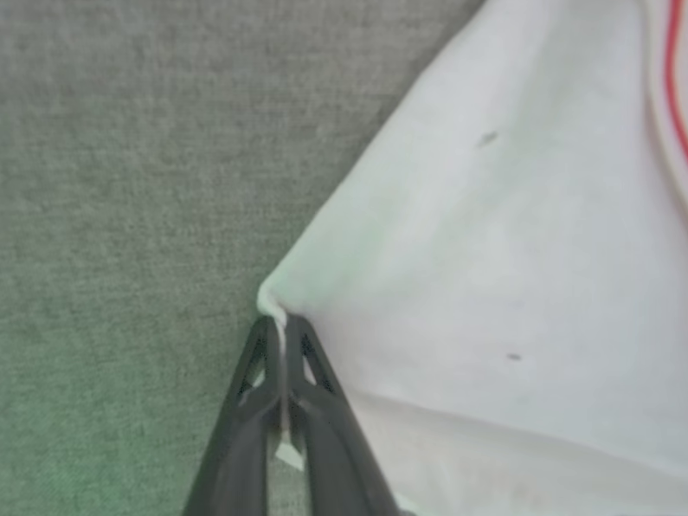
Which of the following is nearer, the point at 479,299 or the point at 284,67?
the point at 284,67

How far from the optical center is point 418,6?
3.81 inches

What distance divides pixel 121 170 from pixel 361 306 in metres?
0.061

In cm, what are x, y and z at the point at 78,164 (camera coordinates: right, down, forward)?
(-5.5, -2.0, 8.2)

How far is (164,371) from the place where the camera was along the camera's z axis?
0.096 m

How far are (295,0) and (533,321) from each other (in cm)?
9.8

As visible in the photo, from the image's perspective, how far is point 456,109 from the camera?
0.098m

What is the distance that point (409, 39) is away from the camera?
9.7 centimetres

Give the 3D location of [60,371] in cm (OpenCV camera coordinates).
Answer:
(-6.5, 2.6, 8.9)

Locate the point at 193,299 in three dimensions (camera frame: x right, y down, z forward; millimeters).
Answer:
(-35, 10, 94)

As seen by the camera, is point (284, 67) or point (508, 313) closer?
point (284, 67)

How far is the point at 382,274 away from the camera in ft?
0.333

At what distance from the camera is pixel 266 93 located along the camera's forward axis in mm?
90

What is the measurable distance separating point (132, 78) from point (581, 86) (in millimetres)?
101

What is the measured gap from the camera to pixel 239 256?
9.5 cm

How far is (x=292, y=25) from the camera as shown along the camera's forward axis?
8.9cm

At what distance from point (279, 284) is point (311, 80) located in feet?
0.151

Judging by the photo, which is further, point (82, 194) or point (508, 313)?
point (508, 313)

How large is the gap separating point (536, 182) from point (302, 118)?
0.062m

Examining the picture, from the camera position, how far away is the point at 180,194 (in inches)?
3.50

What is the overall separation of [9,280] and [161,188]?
0.039 m
